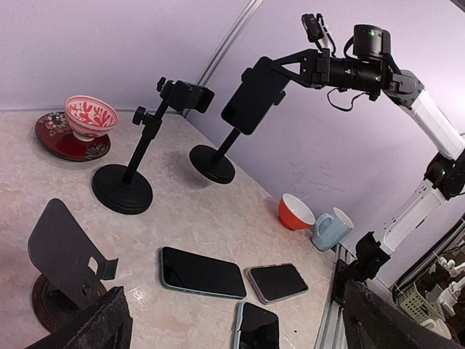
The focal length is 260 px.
1. How far are the fingers' ends from the phone near <187, 272>?
28.6 cm
2. Along the viewing direction, how far away is the stand near <120, 187>?
40.0 cm
3. Q: lateral offset of the stand near <120, 187> from the end effector's fingertips.
18.8 cm to the left
